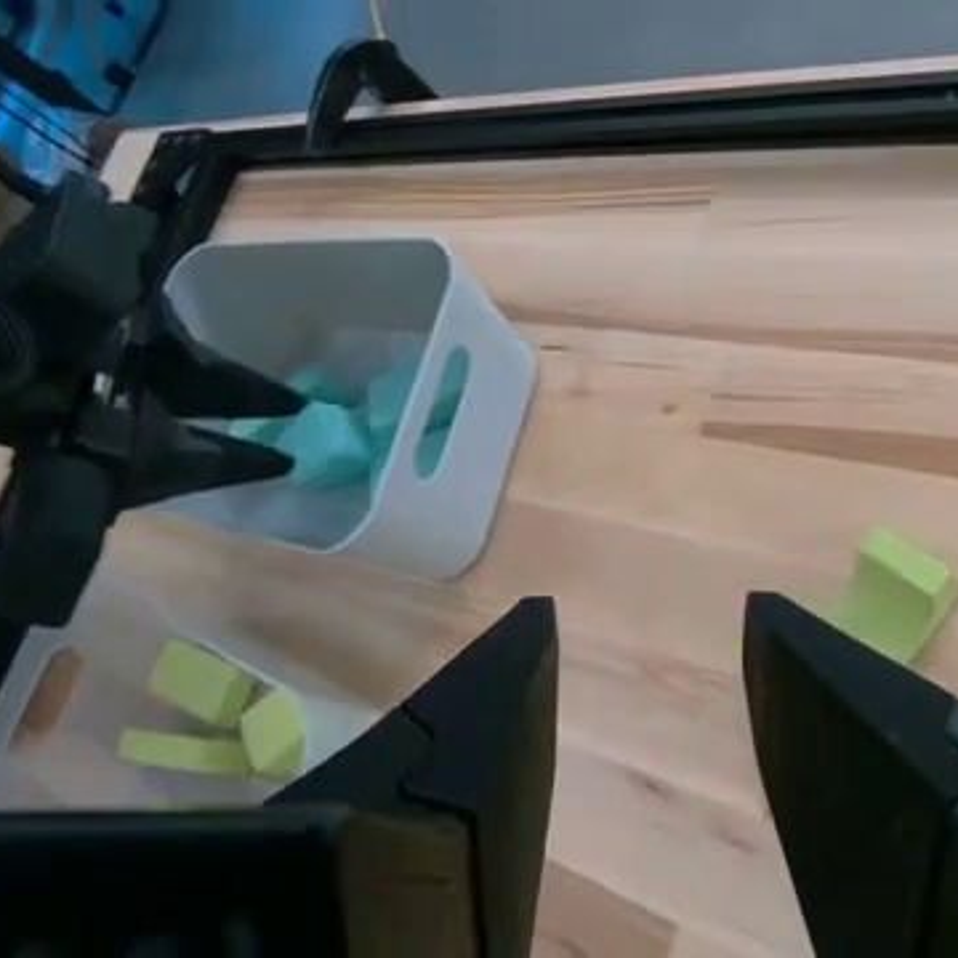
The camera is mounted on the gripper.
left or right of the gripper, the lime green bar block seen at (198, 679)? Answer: left
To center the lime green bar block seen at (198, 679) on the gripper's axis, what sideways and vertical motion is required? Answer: 0.202 m to the left and 0.188 m down
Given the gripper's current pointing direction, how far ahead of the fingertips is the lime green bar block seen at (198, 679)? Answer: roughly 0.271 m
